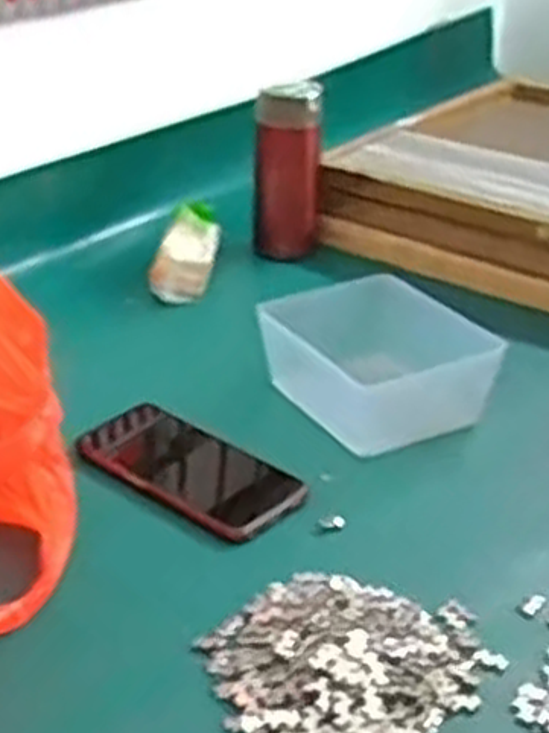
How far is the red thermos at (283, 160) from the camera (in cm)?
105.0
